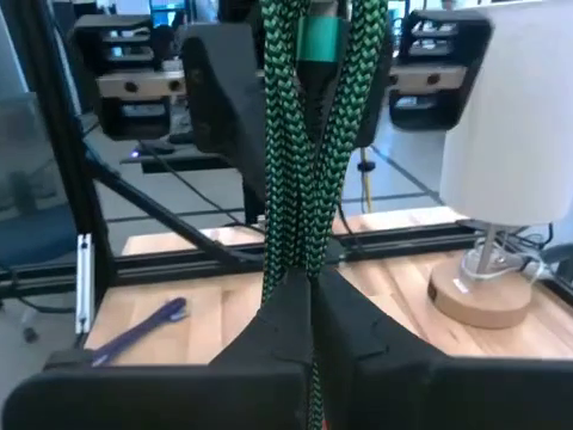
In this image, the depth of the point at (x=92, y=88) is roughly 0.174 m.
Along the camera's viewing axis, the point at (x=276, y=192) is 0.098 m out.
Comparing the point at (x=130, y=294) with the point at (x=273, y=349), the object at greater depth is the point at (x=130, y=294).
